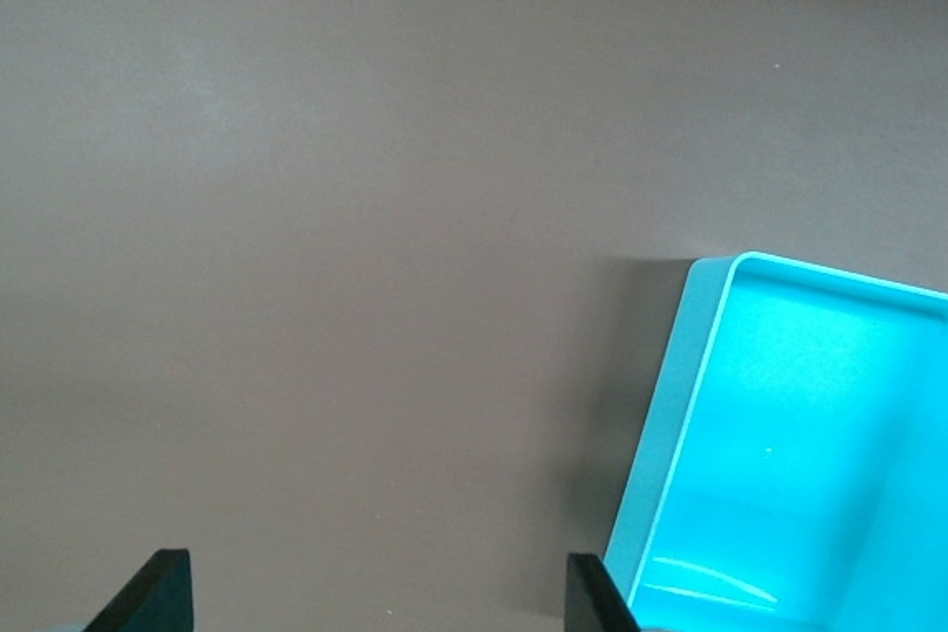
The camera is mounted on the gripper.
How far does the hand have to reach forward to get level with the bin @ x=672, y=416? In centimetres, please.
30.9 centimetres
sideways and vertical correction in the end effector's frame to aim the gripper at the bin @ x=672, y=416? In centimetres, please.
19.7 centimetres right; 3.7 centimetres down
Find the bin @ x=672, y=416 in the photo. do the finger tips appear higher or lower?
lower
